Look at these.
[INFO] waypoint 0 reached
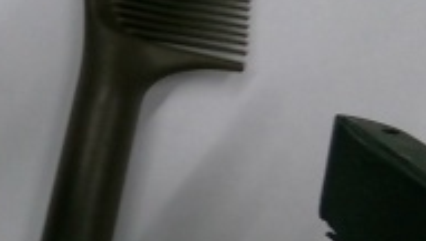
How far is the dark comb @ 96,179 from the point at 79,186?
Roughly 5 mm.
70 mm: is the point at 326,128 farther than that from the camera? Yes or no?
Yes
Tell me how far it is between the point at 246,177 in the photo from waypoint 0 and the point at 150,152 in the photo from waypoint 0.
Around 27 mm, point to point.
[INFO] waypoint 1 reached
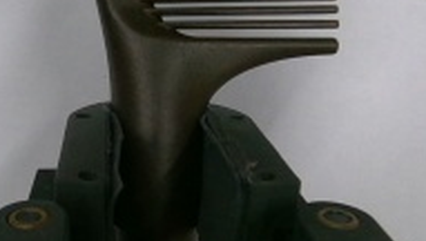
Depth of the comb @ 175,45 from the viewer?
99 mm, roughly.
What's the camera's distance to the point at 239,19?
Roughly 107 mm from the viewpoint.
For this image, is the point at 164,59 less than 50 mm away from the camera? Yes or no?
No
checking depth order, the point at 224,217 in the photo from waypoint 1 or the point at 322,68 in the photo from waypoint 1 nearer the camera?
The nearer one is the point at 224,217 in the photo from waypoint 1.
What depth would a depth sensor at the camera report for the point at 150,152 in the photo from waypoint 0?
The depth is 134 mm.
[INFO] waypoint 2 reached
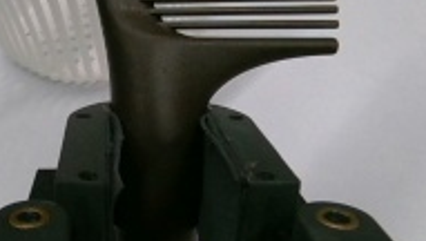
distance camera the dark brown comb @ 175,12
103 mm or so.
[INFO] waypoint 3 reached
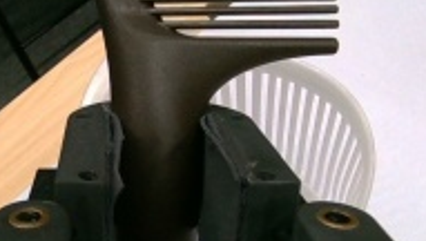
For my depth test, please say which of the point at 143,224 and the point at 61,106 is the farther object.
Looks like the point at 61,106.
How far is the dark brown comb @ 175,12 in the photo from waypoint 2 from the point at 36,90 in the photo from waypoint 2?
I'd say 158 mm.
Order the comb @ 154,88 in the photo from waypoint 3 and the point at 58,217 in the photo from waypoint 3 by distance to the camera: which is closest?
Should be the point at 58,217 in the photo from waypoint 3.
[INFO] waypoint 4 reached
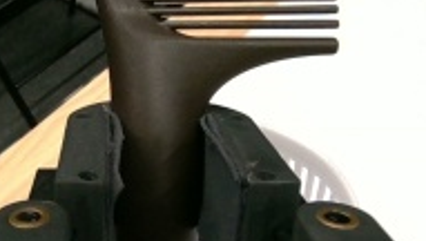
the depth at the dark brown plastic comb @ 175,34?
The dark brown plastic comb @ 175,34 sits about 101 mm away.
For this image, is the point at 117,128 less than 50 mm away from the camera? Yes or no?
No
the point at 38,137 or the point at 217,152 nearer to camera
Pretty sure it's the point at 217,152.
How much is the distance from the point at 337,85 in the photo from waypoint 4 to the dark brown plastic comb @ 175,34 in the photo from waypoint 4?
Around 299 mm.
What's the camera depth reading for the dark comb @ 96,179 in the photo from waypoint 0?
Approximately 126 mm.
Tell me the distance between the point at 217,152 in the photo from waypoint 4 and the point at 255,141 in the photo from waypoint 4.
Somewhere around 8 mm.
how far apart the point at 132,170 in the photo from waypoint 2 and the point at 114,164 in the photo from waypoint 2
Somewhere around 12 mm.
